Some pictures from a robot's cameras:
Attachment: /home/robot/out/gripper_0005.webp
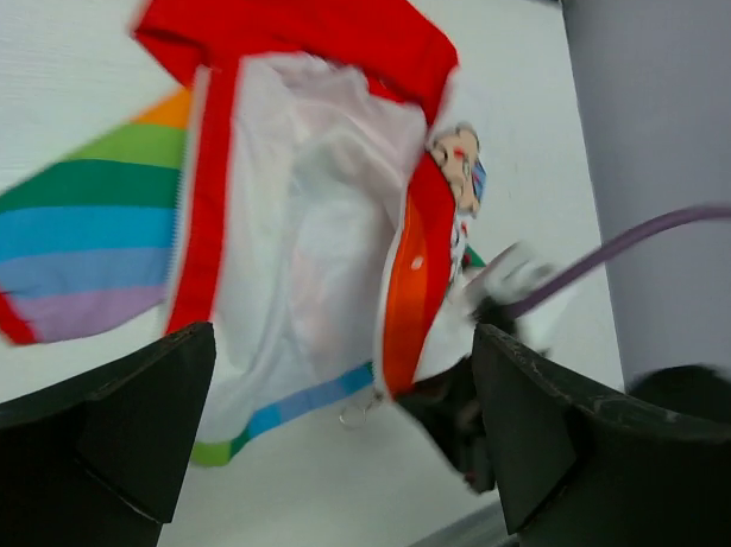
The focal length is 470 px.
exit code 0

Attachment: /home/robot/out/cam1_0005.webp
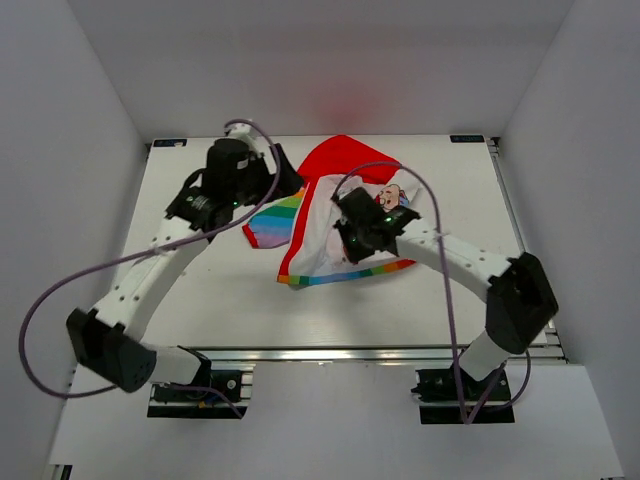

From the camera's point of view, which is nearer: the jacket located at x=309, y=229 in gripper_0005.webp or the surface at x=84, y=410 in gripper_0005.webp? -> The surface at x=84, y=410 in gripper_0005.webp sits closer.
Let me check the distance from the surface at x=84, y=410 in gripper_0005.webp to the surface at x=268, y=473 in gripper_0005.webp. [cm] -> Looks like 37.5 cm.
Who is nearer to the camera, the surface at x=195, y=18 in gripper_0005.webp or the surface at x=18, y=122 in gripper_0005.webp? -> The surface at x=18, y=122 in gripper_0005.webp is closer.
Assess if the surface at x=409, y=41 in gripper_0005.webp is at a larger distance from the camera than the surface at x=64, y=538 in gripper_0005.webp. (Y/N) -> Y
